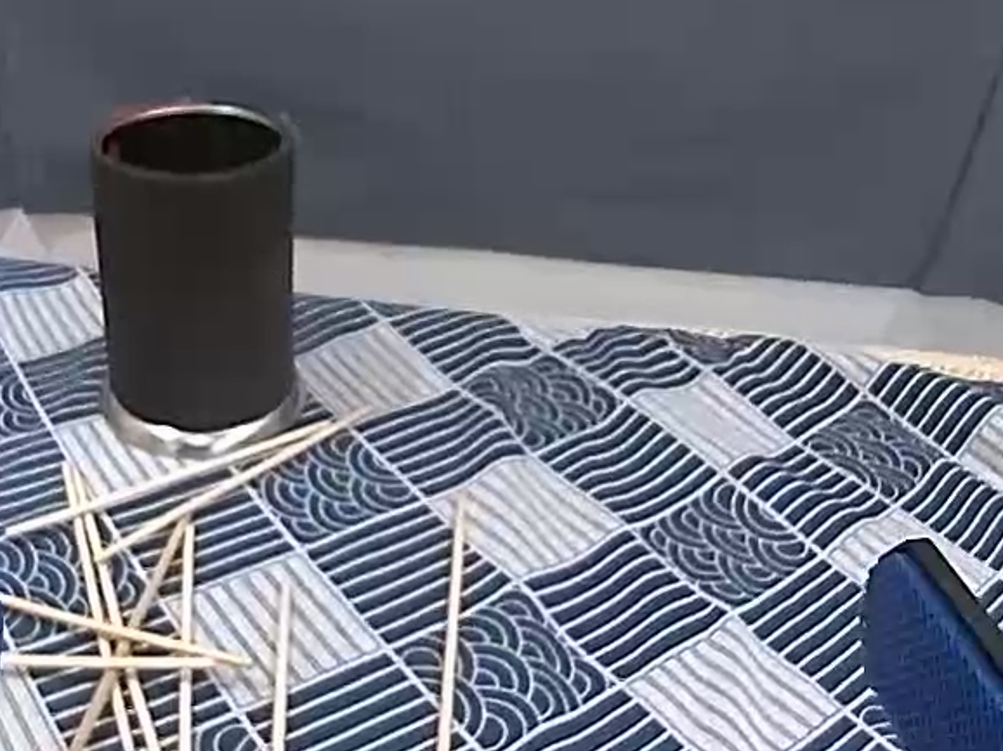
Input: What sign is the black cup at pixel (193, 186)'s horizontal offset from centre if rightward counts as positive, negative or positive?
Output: negative
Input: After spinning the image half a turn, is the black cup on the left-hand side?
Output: no
